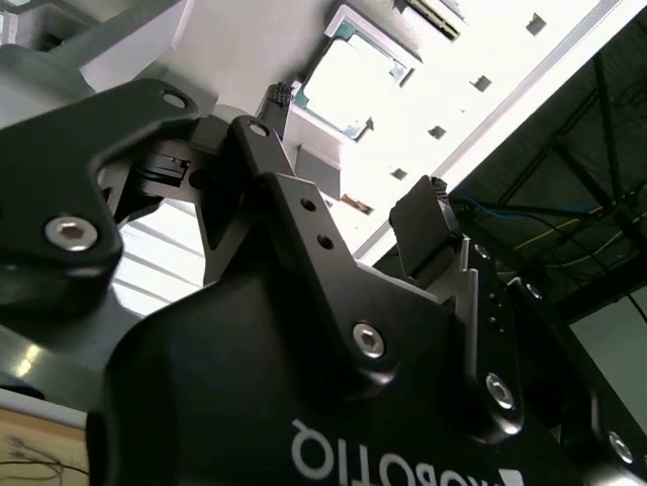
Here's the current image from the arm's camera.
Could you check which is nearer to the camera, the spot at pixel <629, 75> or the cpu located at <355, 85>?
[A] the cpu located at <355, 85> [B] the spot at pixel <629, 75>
A
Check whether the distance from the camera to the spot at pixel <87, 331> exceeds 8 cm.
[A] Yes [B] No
B
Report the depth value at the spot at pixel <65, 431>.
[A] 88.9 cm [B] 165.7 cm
A
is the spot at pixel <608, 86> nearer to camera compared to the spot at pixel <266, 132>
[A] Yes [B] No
B
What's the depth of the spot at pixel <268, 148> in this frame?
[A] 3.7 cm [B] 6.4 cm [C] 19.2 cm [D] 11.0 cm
D
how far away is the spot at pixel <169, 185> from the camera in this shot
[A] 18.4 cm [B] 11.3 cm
B
